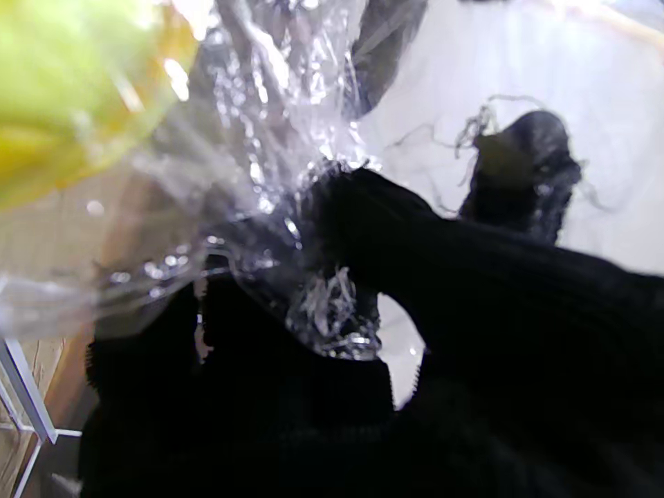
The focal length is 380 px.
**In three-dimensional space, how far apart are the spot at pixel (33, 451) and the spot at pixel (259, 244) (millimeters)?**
Looks like 425 mm.

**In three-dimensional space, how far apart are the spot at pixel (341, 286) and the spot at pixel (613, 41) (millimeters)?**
Looks like 1220 mm.

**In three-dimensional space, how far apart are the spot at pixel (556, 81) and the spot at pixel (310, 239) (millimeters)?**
Looks like 956 mm.

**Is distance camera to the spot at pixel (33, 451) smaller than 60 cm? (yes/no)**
Yes

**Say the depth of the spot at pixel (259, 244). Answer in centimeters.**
Maybe 9.5 cm.

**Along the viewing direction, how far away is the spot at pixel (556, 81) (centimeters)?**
Estimated at 83.0 cm.

